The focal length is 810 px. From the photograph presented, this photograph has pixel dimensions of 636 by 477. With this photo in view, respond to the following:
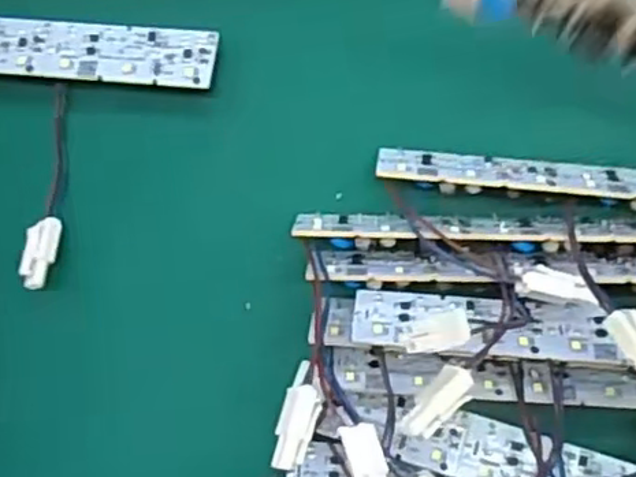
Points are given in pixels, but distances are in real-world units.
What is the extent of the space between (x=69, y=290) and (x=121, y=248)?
1.03 inches

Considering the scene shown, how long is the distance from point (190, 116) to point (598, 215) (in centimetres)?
16.3

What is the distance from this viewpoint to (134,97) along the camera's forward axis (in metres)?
0.324

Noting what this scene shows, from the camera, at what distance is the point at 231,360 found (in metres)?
0.327

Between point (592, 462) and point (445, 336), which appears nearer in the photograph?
point (445, 336)

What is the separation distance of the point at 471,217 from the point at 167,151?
0.407 feet

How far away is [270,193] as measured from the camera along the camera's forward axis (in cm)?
34.4

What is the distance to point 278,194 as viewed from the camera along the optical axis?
34.5 cm

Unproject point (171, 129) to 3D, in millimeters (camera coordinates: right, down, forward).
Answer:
(-60, -44, 330)

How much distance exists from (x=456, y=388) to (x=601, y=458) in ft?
0.236

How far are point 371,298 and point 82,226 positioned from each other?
0.118 metres

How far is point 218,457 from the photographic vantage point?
0.316 m

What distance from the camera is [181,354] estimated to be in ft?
1.056

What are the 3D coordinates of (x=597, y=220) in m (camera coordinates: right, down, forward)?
(0.099, -0.006, 0.291)

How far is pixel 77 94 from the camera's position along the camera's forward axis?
1.033 feet

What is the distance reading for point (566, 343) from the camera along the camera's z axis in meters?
0.267

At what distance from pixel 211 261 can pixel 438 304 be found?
10.1cm

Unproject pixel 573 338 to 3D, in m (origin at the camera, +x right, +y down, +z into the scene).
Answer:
(0.084, 0.033, 0.268)

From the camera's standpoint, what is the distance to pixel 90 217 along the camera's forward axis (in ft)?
1.035
